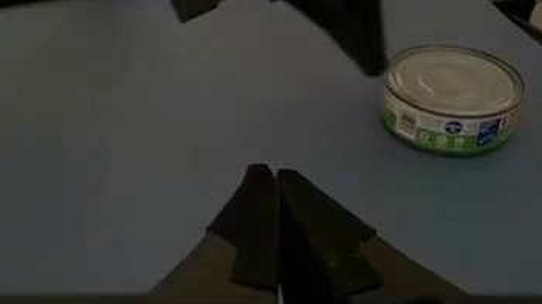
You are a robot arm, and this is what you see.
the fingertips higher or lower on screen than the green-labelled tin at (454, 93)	Lower
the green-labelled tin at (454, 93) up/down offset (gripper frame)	Down 40 mm
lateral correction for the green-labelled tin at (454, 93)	Right
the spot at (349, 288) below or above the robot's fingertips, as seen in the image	Below
